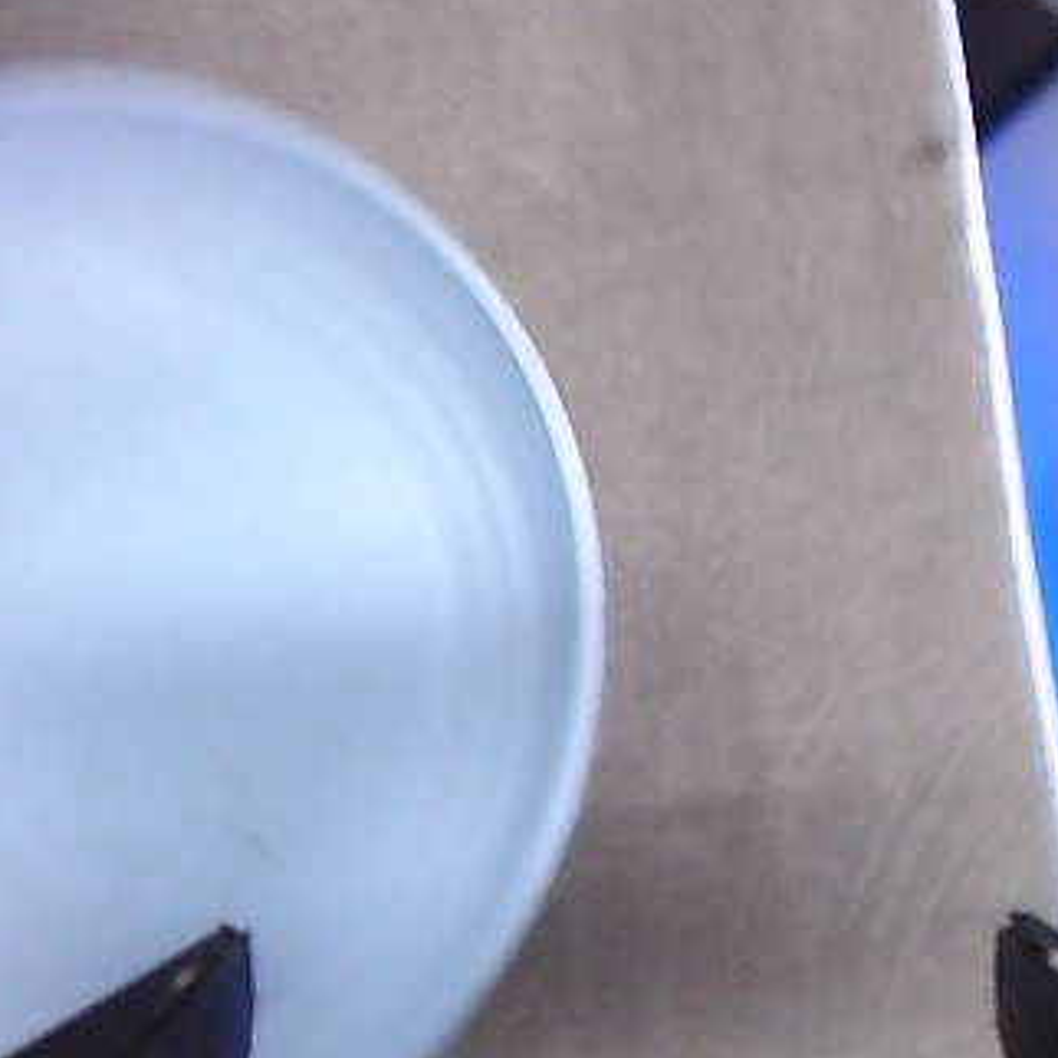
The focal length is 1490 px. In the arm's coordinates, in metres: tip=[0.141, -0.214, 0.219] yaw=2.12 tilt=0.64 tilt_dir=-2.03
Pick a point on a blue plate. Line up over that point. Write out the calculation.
Blue plate: pixel (47, 635)
Where the gripper would land: (982, 940)
Offset right in the picture: about -0.152 m
Offset up in the picture: about 0.058 m
Picture right, in the arm's axes = (cos(yaw), sin(yaw)) = (cos(2.12), sin(2.12)) = (-0.522, 0.853)
Picture up, in the arm's axes = (-sin(yaw), cos(yaw)) = (-0.853, -0.522)
Move = offset right * picture right + offset up * picture up = -0.152 * (-0.522, 0.853) + 0.058 * (-0.853, -0.522) = (0.030, -0.160) m
Target = tip + move = (0.141, -0.214) + (0.030, -0.160) = (0.171, -0.374) m
Distance to move = sqrt(0.030^2 + (-0.160)^2) = 0.163 m
Lined up already (within 0.02 m)? 0.163 >= 0.02, so no
